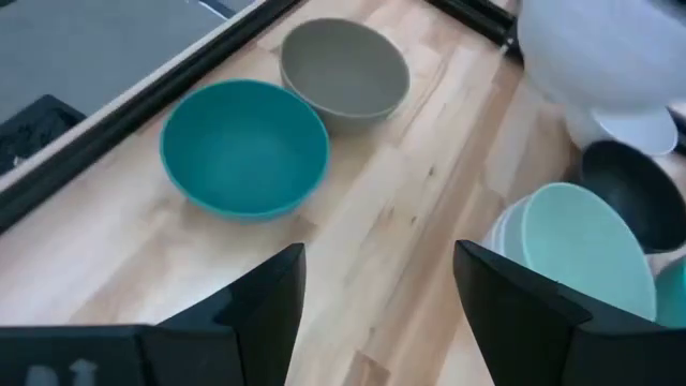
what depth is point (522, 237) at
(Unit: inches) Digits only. 12
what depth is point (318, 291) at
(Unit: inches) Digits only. 14
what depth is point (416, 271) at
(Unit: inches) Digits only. 15
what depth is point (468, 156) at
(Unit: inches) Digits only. 19
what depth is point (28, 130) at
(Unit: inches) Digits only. 24
